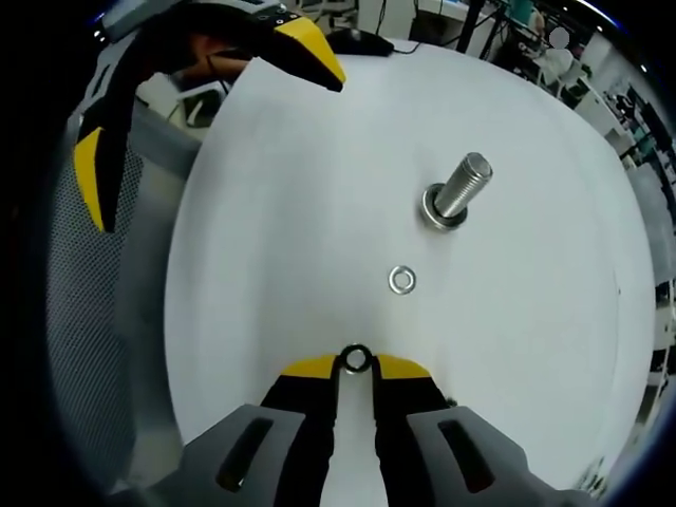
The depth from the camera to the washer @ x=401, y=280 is 14.8 centimeters.
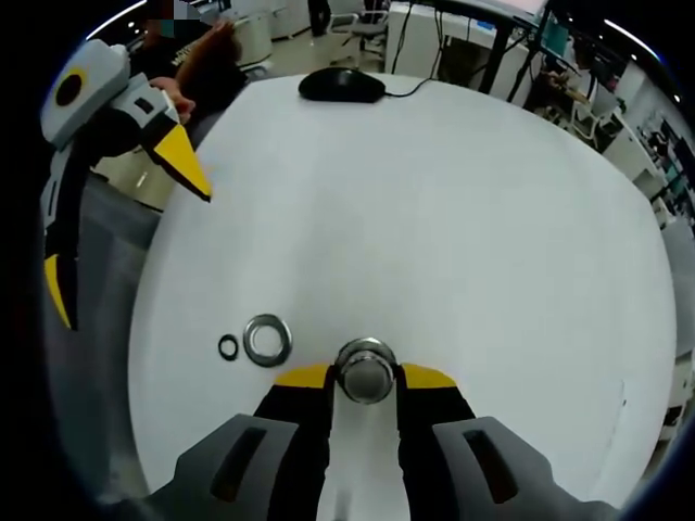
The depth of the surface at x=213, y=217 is 17.7 centimeters.
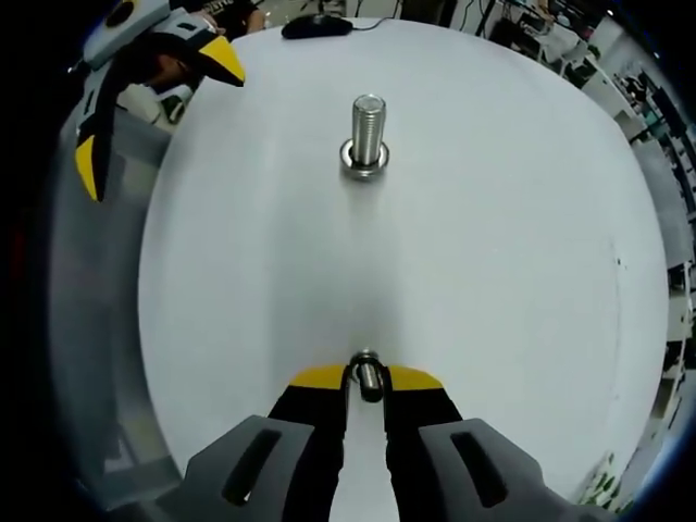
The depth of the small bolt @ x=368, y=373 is 12.6 centimeters.
